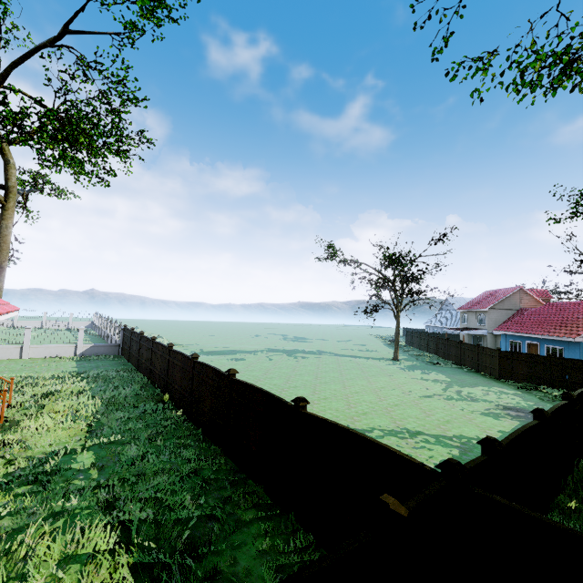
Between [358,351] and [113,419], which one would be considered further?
[358,351]

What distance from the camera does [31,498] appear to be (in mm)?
6266

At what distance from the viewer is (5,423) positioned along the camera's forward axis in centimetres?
1020

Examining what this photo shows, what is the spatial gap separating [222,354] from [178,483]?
69.3 ft

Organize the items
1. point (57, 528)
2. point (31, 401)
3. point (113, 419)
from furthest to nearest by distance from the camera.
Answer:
point (31, 401)
point (113, 419)
point (57, 528)

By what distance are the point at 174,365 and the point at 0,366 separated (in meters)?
13.7

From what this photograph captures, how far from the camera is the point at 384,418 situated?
507 inches

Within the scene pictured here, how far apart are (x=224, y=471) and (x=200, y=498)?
123 cm

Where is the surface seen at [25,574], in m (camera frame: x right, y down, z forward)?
(-4.24, 4.50, 4.64)

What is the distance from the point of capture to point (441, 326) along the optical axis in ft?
189

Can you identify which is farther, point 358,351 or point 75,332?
point 75,332

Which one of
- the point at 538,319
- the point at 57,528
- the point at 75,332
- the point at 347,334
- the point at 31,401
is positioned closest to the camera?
the point at 57,528

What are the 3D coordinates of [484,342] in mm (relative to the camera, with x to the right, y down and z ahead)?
(26252, 6889, 39719)

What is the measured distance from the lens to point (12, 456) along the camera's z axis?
26.6 ft

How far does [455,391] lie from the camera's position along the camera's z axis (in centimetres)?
1866

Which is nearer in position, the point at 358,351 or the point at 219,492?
the point at 219,492

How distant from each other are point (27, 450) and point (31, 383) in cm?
843

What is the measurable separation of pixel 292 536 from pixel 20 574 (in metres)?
4.51

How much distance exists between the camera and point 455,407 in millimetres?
15117

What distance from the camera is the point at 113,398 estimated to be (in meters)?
13.3

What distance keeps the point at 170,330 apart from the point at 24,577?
52636 millimetres

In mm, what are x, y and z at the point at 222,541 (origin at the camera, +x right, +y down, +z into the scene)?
(-1317, 4788, 5582)

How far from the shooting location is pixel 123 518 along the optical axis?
5.99 meters
